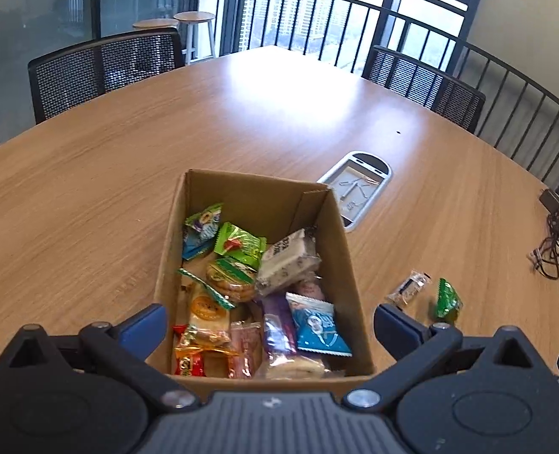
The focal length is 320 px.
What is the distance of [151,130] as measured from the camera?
0.530 m

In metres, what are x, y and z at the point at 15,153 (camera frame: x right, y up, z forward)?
(-0.499, 0.143, 0.434)

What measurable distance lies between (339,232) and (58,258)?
0.325 meters

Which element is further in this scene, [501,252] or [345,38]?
[345,38]

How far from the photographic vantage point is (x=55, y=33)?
4.109 feet

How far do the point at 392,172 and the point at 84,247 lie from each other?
0.517 m

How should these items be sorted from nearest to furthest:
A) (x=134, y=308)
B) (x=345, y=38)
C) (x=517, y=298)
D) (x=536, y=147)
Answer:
(x=134, y=308) < (x=517, y=298) < (x=536, y=147) < (x=345, y=38)

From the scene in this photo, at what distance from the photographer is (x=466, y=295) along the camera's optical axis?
388mm

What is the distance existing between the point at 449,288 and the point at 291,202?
0.709 ft

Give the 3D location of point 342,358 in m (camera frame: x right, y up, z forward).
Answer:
(0.049, -0.101, 0.228)

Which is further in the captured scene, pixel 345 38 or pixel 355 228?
pixel 345 38

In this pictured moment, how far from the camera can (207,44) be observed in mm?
2005

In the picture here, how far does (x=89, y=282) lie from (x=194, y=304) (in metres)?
0.145

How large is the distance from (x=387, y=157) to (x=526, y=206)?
0.404 m

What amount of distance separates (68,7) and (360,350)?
2.138 meters

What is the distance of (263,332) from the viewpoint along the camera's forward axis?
0.240 meters

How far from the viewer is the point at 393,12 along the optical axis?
53.70 inches

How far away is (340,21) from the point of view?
1.574 metres

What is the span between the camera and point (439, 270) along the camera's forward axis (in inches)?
16.14

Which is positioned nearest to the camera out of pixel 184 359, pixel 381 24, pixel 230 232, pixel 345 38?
pixel 184 359

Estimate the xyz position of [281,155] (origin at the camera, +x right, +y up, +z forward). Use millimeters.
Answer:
(4, 122, 534)

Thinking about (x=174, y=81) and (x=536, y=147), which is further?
(x=536, y=147)

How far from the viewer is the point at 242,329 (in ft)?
0.824
